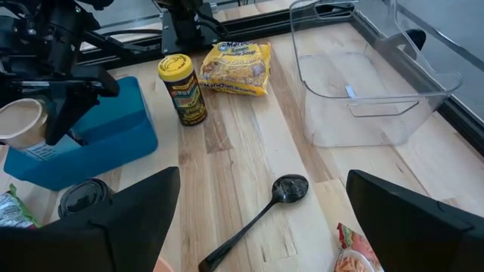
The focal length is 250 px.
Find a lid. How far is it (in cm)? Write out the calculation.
Position in the image: (175, 66)
Edge pixels: (158, 71), (191, 63)
Span in the image = sqrt((191 - 158)^2 + (71 - 63)^2) = 34 px
Real span ≈ 4.7 cm
Depth = focal length * real span / span in the image = 250 * 4.7 / 34 = 34.6 cm
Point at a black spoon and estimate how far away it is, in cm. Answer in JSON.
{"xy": [291, 185], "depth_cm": 31.7}
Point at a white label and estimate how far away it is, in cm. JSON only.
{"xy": [42, 151], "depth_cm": 30.1}
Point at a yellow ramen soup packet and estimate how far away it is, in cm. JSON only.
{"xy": [234, 70], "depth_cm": 42.5}
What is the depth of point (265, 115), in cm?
40.9
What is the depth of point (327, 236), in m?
0.281
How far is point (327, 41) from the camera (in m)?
0.529
